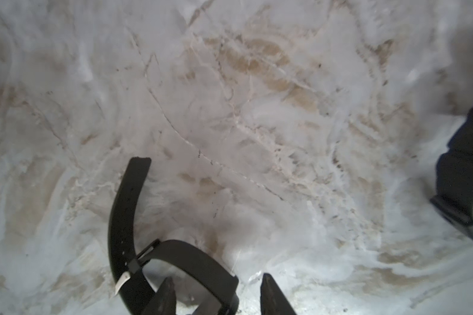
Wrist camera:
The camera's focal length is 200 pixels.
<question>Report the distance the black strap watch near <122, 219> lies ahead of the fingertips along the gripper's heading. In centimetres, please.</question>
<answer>approximately 3.1 centimetres</answer>
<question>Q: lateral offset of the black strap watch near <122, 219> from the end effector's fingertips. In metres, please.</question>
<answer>0.053 metres to the left</answer>
